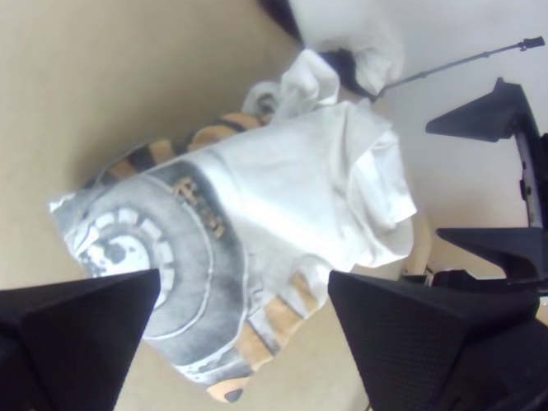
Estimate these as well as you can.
point (55,61) distance from viewpoint: 15.0 cm.
relative depth point (131,270) wrt point (363,319): 5.5 cm.
point (367,329)-point (338,107) closer to camera: Point (367,329).
nearer item, point (244,119) vs point (196,333): Point (196,333).
